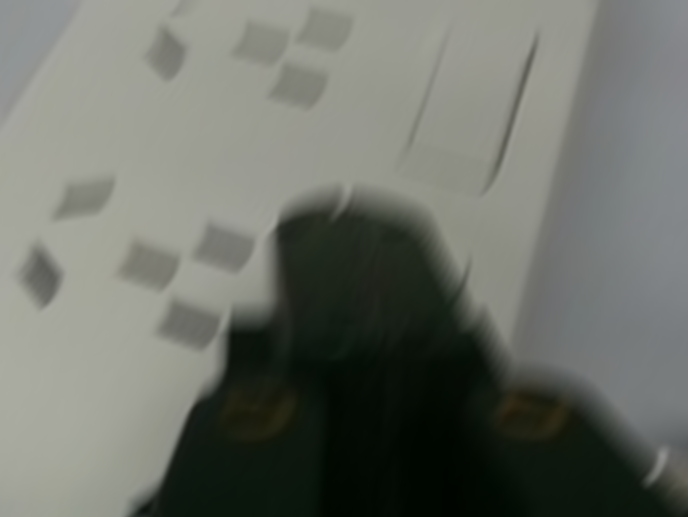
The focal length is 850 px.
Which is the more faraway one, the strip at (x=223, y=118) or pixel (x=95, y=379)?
The strip at (x=223, y=118) is more distant.

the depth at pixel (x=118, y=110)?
131 millimeters.

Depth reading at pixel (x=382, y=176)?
I'd say 127 millimeters.

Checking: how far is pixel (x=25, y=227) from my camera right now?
About 121 millimeters from the camera.

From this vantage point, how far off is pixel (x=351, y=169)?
I'd say 127 millimeters.

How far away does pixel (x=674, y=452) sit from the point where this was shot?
About 135 millimeters from the camera.

